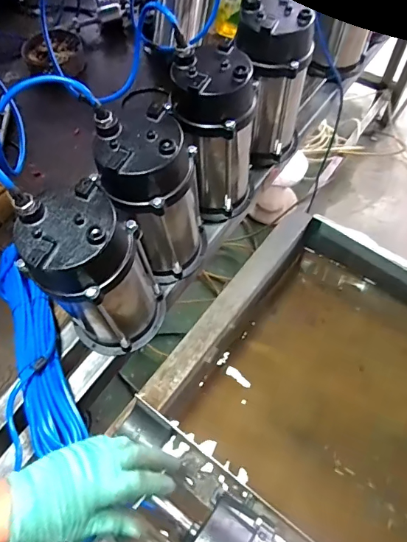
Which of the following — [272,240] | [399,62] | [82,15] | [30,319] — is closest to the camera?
[30,319]

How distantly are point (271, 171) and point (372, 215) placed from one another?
0.972 m

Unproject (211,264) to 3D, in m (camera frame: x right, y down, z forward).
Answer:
(0.029, -0.026, 1.583)

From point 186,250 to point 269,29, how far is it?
1.107 feet

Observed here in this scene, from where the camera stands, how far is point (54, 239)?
0.441 meters

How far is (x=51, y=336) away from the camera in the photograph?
621 mm

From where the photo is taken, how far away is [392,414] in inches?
29.08

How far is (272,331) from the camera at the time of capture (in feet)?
2.706

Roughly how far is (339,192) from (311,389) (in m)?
1.117

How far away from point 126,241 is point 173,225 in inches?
6.34

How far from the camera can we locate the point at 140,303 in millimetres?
650

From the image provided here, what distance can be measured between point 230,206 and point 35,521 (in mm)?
513

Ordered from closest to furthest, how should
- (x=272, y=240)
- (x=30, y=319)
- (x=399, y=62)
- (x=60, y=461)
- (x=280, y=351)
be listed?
1. (x=60, y=461)
2. (x=30, y=319)
3. (x=272, y=240)
4. (x=280, y=351)
5. (x=399, y=62)

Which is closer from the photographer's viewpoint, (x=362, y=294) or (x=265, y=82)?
(x=265, y=82)

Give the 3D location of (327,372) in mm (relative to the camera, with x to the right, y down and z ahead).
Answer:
(230, 189, 787)

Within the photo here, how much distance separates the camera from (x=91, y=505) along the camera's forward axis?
407 millimetres

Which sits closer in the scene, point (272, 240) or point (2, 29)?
point (272, 240)

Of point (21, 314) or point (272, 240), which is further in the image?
point (272, 240)

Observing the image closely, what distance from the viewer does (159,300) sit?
2.161 ft

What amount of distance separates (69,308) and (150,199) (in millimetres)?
204

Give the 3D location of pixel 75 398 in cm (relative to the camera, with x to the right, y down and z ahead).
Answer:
(-18.3, 18.2, 60.8)

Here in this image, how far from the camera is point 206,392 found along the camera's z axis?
0.787 metres

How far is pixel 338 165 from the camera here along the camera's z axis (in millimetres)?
1532
